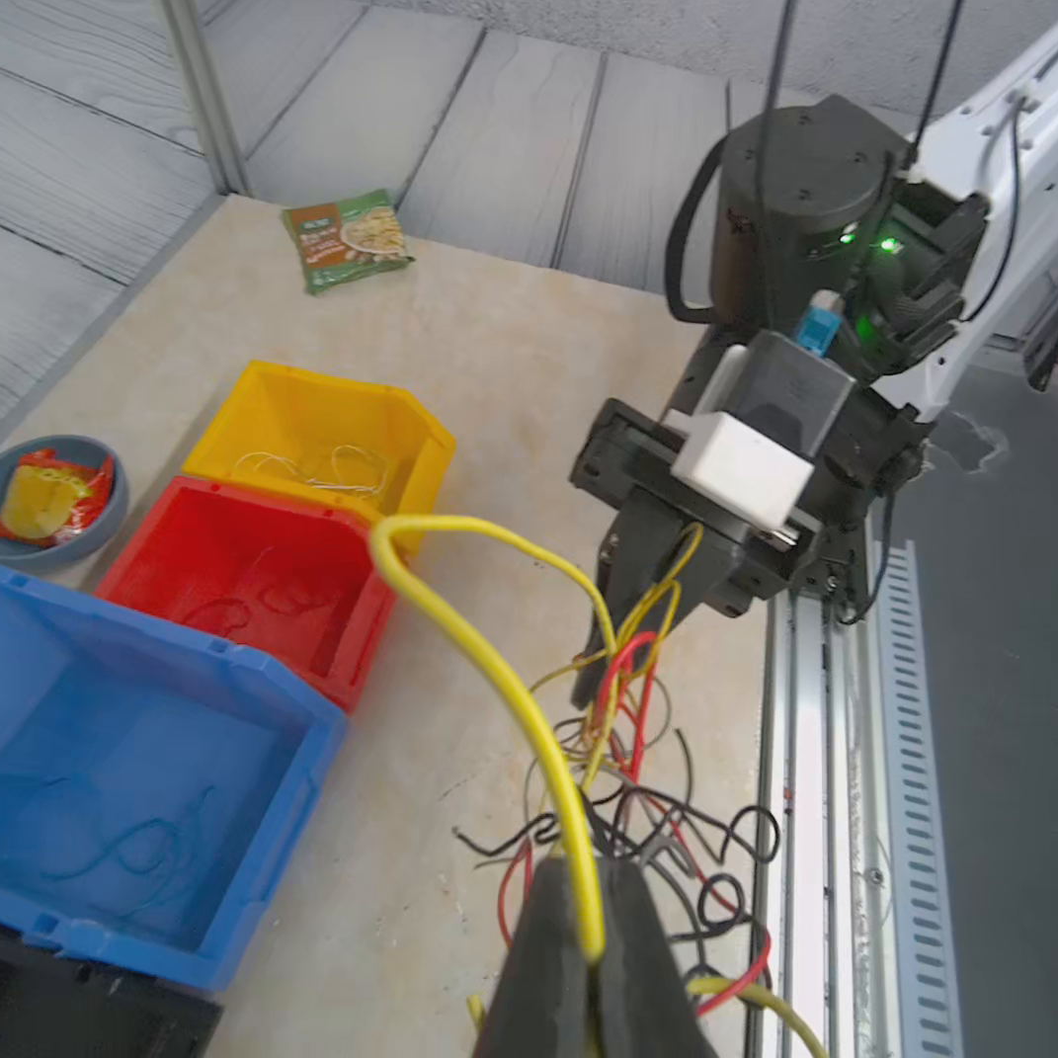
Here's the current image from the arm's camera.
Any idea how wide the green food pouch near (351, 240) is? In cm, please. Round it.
Something like 12 centimeters.
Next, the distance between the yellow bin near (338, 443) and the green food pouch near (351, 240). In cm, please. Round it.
About 28 centimeters apart.
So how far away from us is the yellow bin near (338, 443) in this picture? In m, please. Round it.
0.61 meters or so.
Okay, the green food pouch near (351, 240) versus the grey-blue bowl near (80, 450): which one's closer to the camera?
The grey-blue bowl, it seems.
